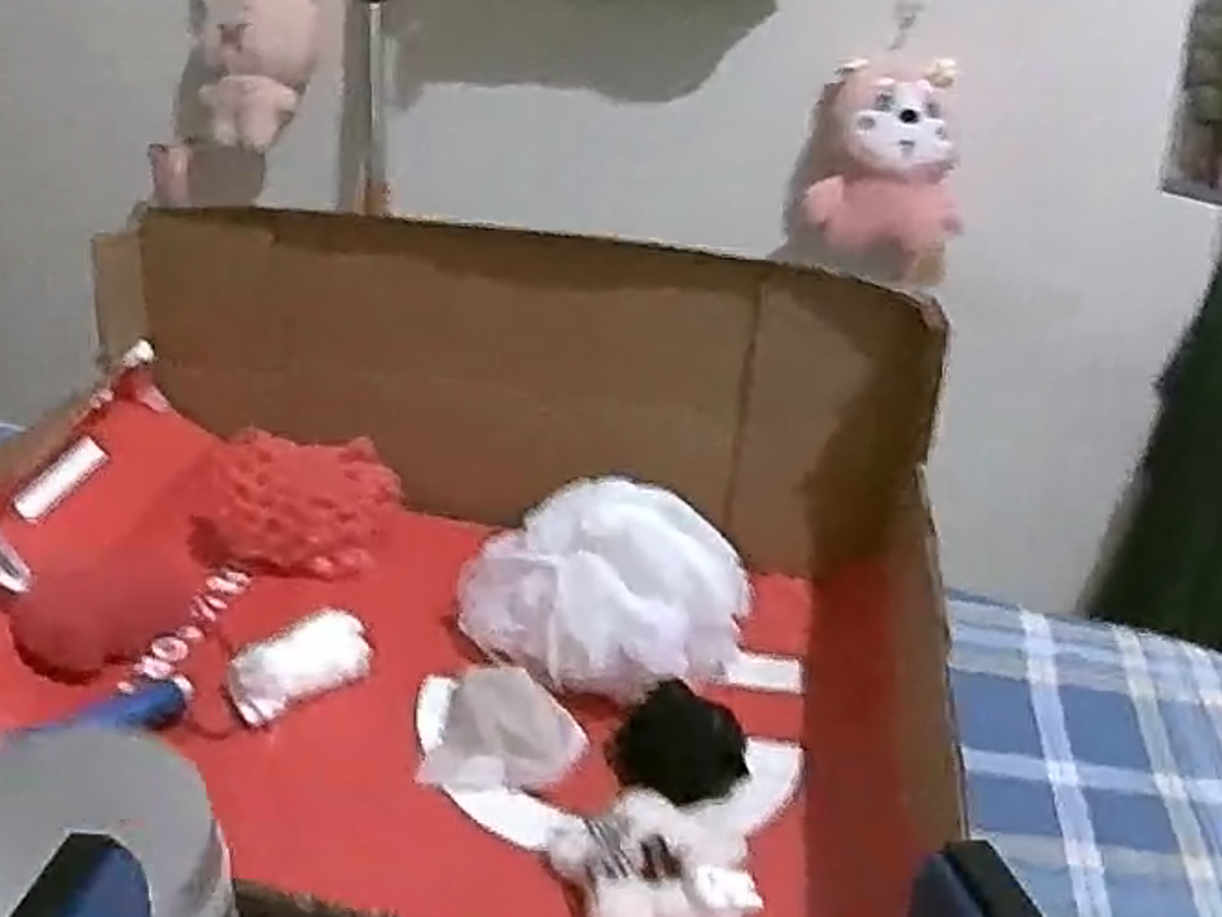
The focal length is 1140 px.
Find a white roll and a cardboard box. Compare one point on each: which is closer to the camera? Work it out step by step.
White roll: pixel (299, 660), depth: about 39.2 cm
Cardboard box: pixel (532, 336), depth: about 47.6 cm
Compare the depths: 39.2 < 47.6
Closer to the camera: white roll
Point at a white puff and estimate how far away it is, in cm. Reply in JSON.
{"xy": [599, 582], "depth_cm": 39.2}
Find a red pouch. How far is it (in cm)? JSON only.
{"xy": [100, 606], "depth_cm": 40.3}
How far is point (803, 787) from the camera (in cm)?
37.8
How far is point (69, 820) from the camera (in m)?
0.179
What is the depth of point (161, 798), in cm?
18.7
